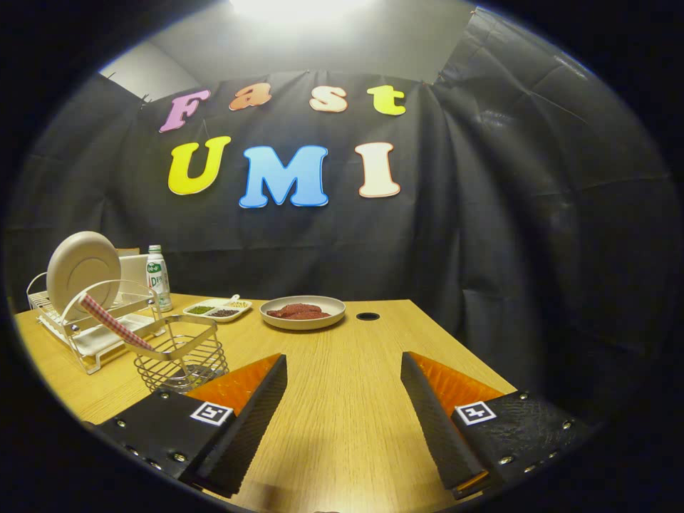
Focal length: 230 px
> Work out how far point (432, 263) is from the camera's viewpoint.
33.2 in
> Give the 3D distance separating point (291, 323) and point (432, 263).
24.5 in
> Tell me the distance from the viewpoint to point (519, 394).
2.4 in
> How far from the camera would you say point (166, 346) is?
11.4 in
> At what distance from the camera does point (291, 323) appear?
16.8 in
